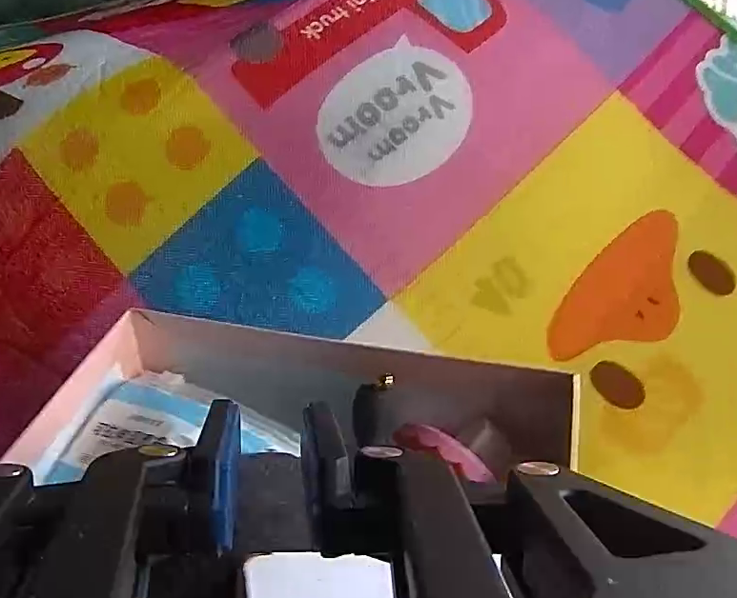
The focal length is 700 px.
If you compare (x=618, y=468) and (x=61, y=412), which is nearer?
(x=61, y=412)

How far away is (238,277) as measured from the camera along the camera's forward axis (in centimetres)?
36.2

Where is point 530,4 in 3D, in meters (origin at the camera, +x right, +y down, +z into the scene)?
(0.104, -0.177, 0.403)

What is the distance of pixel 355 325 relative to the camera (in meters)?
0.36

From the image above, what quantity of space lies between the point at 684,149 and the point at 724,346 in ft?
0.40

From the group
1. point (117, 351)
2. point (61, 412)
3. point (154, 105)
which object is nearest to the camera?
point (61, 412)

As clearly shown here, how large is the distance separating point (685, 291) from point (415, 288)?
0.15m

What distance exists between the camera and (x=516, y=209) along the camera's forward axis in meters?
0.37

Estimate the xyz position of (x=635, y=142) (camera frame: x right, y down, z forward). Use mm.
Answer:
(158, -88, 390)

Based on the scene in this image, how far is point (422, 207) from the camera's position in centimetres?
36.5

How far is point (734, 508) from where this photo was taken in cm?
28.4

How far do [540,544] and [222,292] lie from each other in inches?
11.90

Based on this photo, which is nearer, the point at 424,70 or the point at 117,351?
the point at 117,351

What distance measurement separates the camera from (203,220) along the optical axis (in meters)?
0.36

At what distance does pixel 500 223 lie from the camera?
0.37m

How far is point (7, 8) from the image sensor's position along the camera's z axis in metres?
0.72

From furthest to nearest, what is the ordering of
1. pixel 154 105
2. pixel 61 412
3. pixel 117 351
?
pixel 154 105 > pixel 117 351 > pixel 61 412

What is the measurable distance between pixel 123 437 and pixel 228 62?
213mm

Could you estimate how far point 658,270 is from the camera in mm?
368

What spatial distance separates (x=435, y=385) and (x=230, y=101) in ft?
0.61

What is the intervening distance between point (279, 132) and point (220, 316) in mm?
101

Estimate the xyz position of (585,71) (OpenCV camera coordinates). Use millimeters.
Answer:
(133, -132, 396)
